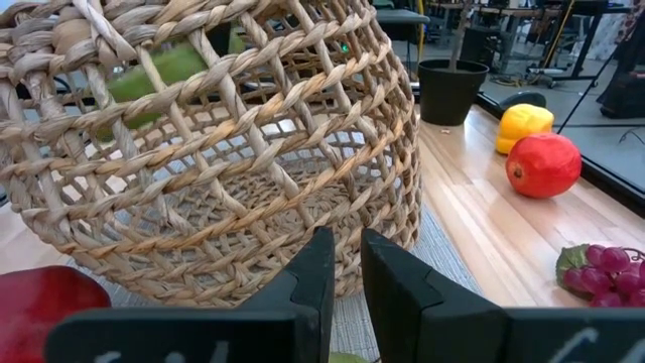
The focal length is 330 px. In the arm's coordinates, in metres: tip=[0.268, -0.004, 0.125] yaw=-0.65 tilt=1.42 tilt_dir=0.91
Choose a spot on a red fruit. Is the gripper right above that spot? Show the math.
Red fruit: pixel (545, 160)
Going straight down, the gripper lands: below the picture
Gap right in the picture ≈ 0.242 m
Gap up in the picture ≈ 0.239 m
Picture right, in the arm's axes = (cos(yaw), sin(yaw)) = (cos(-0.65), sin(-0.65)) = (0.796, -0.605)
Picture up, in the arm's axes = (-sin(yaw), cos(yaw)) = (0.605, 0.796)
Move = gap right * picture right + gap up * picture up = 0.242 * (0.796, -0.605) + 0.239 * (0.605, 0.796) = (0.337, 0.044) m
New position = tip + move = (0.268, -0.004) + (0.337, 0.044) = (0.605, 0.040) m
Distance to move = sqrt(0.337^2 + 0.044^2) = 0.340 m
Lined up (within 0.02 m)? 0.340 >= 0.02, so no
